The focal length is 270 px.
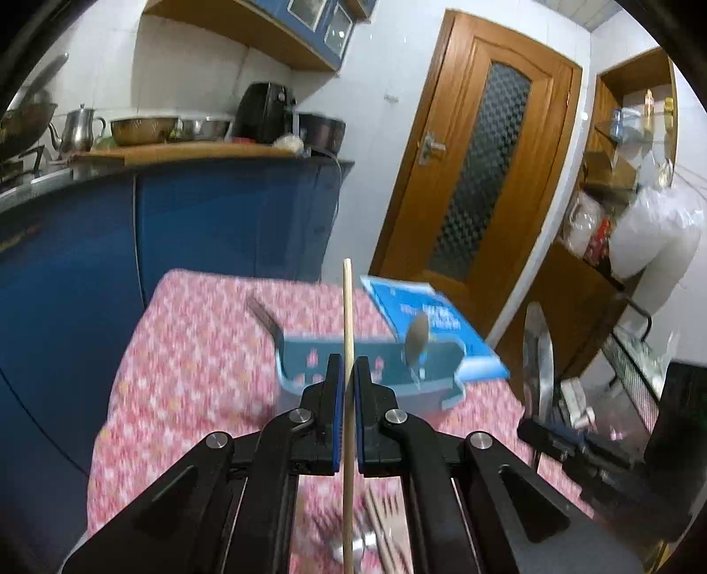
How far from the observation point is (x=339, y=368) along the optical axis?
0.361 ft

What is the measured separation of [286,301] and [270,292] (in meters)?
0.037

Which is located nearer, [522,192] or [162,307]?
[162,307]

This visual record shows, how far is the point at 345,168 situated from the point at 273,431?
61.77 inches

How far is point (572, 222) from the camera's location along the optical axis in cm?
98.1

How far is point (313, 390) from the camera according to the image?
95 millimetres

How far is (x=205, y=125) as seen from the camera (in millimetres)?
708

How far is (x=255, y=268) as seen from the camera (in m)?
0.932

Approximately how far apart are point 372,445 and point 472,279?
156.4 cm

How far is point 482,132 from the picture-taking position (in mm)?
1093

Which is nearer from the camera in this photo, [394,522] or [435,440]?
[435,440]

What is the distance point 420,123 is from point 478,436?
1.461 m

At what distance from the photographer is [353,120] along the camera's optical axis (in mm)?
1305

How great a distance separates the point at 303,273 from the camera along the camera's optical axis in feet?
4.735

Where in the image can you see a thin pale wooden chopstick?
[347, 353]

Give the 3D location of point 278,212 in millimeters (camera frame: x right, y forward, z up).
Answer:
(-269, 932, 298)

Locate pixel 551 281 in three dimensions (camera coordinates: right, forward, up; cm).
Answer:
(98.7, 108.3, 6.2)
